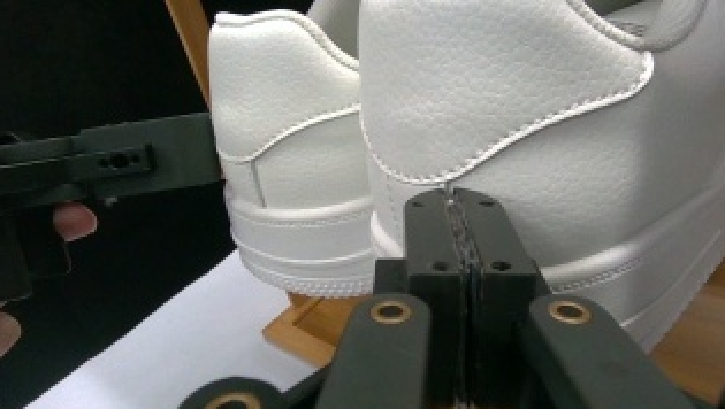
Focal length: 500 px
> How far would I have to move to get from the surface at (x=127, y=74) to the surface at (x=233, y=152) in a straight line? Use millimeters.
1105 mm.
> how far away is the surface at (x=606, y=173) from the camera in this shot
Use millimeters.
117 mm.
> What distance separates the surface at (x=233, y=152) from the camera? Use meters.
0.192 m.
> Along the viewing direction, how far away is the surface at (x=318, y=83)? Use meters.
0.172 m.
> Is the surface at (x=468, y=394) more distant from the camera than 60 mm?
Yes.
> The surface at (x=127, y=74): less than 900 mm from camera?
No.
